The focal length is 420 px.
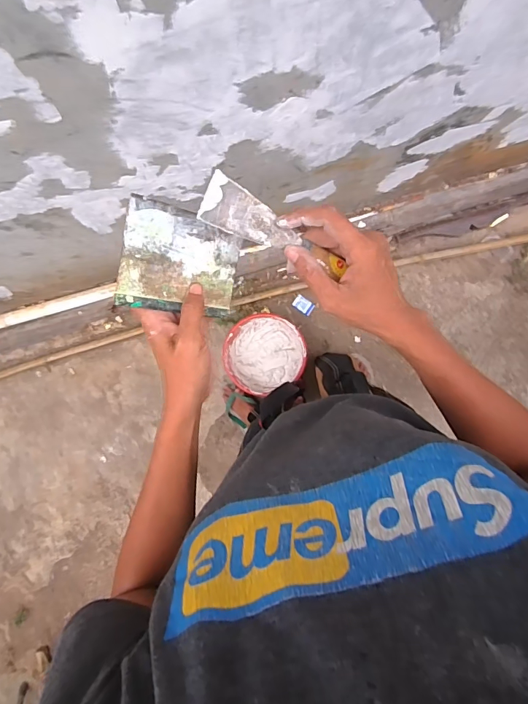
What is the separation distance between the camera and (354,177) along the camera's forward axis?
1.006 m

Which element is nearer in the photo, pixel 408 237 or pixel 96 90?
pixel 96 90

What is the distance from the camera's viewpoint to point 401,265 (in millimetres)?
1317

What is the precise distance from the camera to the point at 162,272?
36.4cm

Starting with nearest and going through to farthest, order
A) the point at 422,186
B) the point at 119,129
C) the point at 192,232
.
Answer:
the point at 192,232, the point at 119,129, the point at 422,186

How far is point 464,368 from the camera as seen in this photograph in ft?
1.229

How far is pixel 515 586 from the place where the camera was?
0.659 ft

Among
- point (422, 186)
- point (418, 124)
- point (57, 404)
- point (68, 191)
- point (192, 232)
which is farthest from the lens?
point (57, 404)

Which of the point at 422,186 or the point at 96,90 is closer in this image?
the point at 96,90

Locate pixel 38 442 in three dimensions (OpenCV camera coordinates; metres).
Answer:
(-0.838, 0.337, 1.551)

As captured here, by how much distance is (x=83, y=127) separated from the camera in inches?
22.72

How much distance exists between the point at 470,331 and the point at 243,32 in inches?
45.58

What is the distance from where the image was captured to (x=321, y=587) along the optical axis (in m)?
0.226

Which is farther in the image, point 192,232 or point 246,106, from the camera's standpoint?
point 246,106

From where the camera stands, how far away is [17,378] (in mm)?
1538

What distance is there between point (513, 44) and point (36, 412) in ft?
5.467

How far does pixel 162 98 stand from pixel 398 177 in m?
0.734

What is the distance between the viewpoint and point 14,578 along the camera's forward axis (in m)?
1.581

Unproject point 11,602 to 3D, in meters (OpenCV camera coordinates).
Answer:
(-0.968, 0.960, 1.600)

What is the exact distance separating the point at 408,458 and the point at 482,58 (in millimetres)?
711

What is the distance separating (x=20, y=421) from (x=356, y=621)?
162.9 cm

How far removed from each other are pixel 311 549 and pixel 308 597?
0.030 m

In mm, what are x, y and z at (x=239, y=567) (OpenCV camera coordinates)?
(-15, 130, 253)
